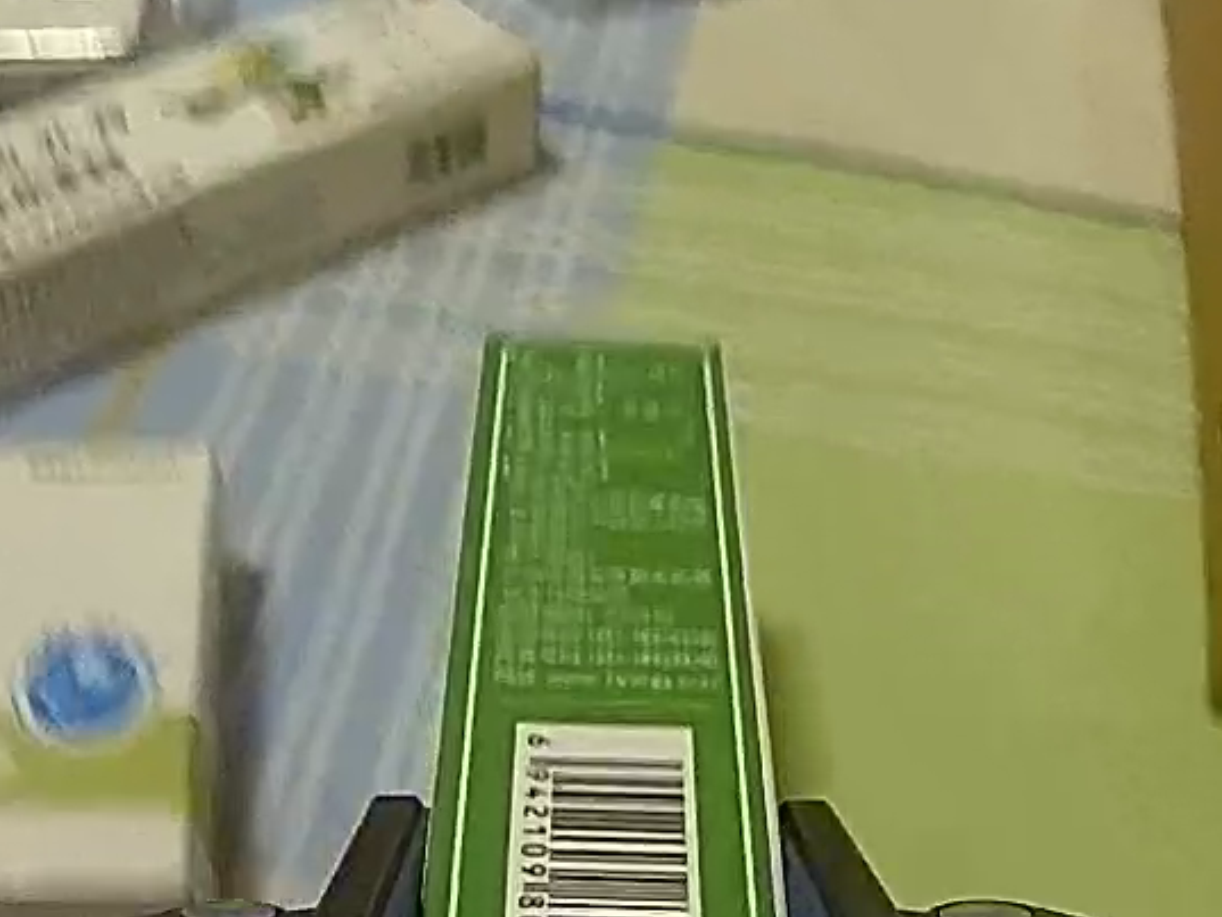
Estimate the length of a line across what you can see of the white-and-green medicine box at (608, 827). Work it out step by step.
Physical span ≈ 2.5 cm
Edge pixels: (431, 827), (772, 827)
Apparent span = 772 − 431 = 341 px
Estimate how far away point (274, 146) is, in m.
0.28
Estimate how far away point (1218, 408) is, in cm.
27.2
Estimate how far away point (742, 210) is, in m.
0.32
